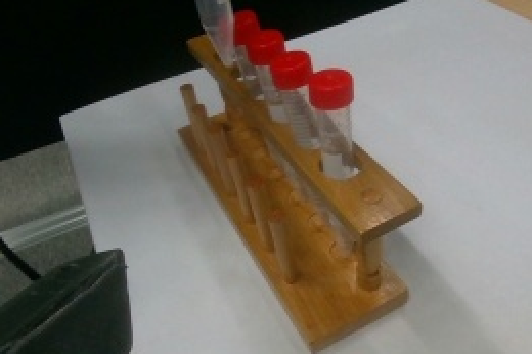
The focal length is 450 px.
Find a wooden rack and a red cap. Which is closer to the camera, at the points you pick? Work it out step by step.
Wooden rack: pixel (338, 287), depth ≈ 26.7 cm
Red cap: pixel (332, 91), depth ≈ 19.7 cm
Depths: 19.7 < 26.7
Closer to the camera: red cap
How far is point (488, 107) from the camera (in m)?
0.397
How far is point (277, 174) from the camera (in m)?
0.339
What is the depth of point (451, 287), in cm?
27.7
